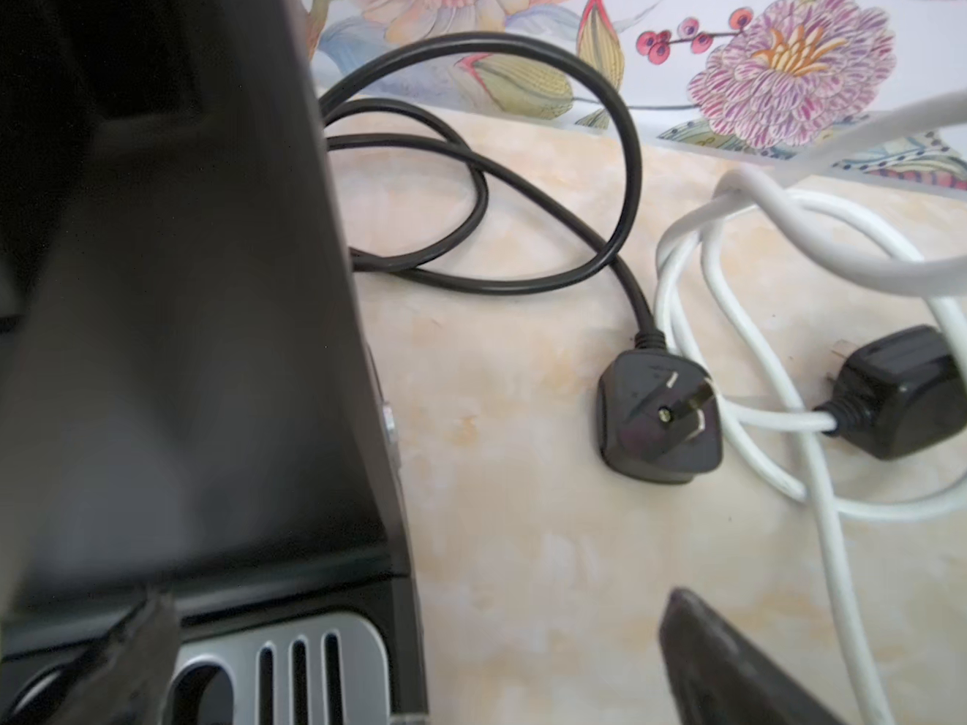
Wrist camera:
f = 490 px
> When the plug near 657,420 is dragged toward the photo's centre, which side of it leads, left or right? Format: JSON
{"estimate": "left"}
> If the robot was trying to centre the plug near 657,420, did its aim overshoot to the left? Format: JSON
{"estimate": "yes"}
